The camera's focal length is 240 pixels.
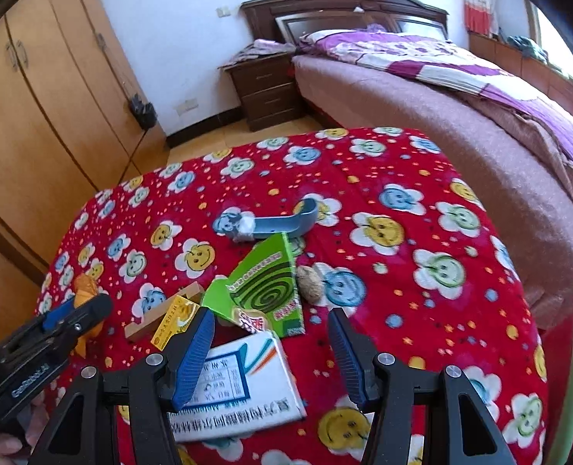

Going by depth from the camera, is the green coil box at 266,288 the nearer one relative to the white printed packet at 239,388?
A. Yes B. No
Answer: B.
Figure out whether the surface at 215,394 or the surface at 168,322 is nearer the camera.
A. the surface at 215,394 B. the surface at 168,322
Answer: A.
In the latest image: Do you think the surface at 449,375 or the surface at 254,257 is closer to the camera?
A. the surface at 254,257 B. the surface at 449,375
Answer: B.
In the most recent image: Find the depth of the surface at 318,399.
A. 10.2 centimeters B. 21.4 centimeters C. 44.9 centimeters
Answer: A.
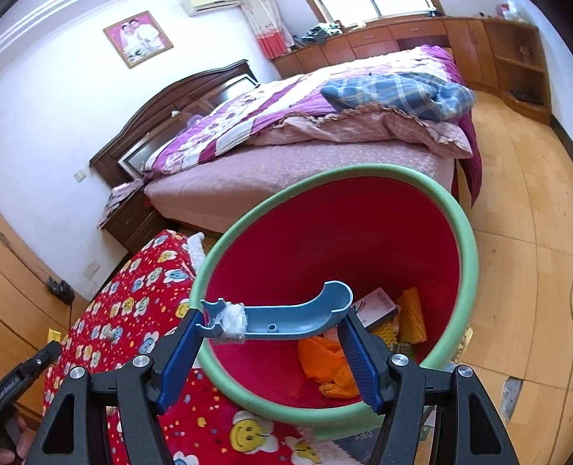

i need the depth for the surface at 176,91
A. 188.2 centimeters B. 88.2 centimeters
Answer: A.
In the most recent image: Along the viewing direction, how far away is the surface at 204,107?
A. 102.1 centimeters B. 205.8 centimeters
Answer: B.
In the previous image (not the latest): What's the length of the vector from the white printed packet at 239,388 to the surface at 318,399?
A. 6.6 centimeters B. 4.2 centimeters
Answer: B.
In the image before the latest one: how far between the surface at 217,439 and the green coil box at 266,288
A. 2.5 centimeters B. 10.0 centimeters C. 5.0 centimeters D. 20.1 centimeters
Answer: B.
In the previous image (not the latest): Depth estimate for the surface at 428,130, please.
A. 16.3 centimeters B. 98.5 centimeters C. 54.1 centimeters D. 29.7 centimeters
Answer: C.
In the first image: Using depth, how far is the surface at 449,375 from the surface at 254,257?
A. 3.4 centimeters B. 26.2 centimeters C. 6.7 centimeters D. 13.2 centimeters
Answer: D.
